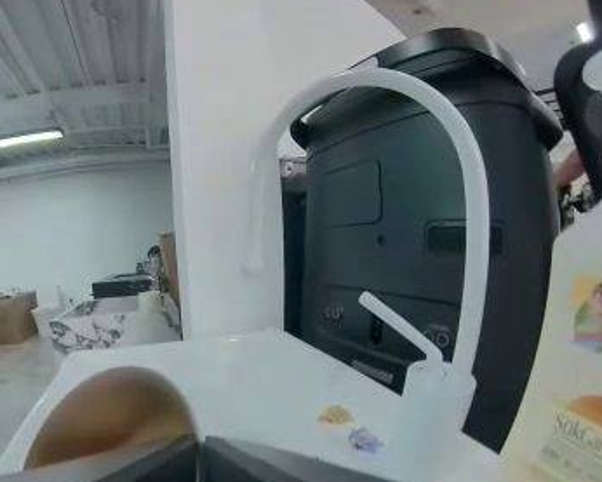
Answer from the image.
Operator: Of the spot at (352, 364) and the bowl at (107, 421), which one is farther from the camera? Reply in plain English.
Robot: Looks like the spot at (352, 364).
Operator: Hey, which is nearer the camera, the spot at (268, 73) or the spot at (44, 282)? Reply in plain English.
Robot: The spot at (268, 73), by the look of it.
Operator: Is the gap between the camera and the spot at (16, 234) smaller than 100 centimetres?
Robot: no
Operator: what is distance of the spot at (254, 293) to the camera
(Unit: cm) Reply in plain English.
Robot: Depth: 61.0 centimetres.
